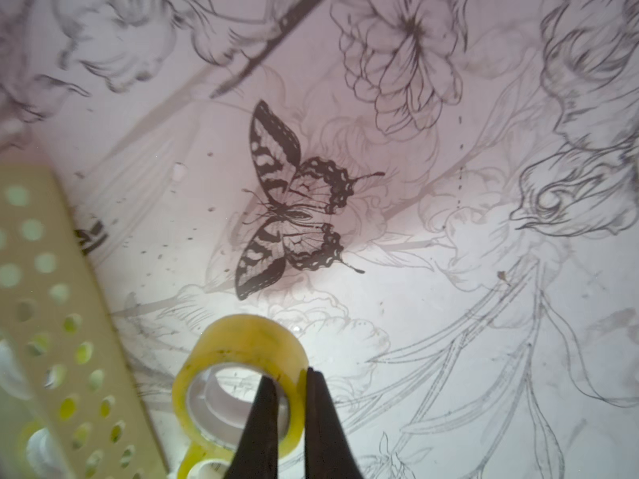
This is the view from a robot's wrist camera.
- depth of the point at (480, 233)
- ~13.4 centimetres
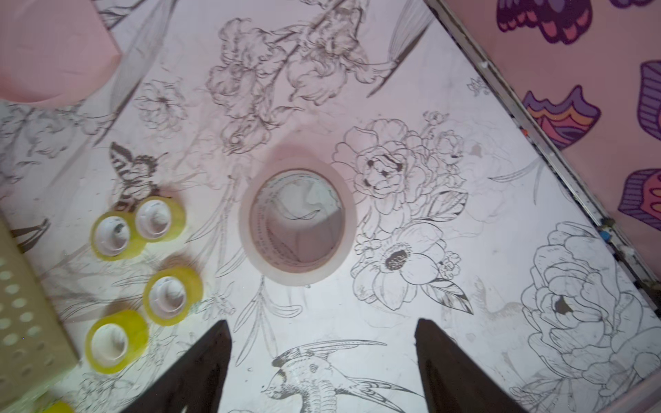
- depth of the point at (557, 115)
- ~23.9 centimetres
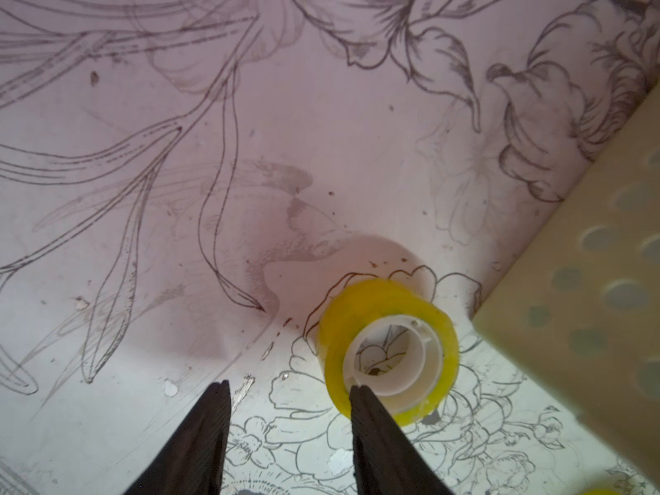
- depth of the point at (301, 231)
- ~10.1 centimetres
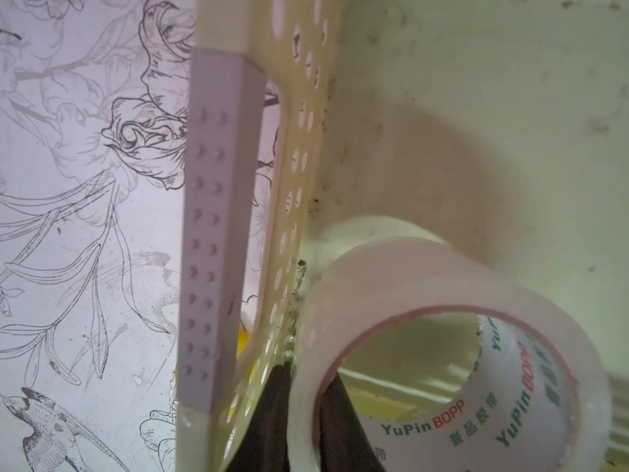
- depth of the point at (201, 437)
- ~7.1 centimetres
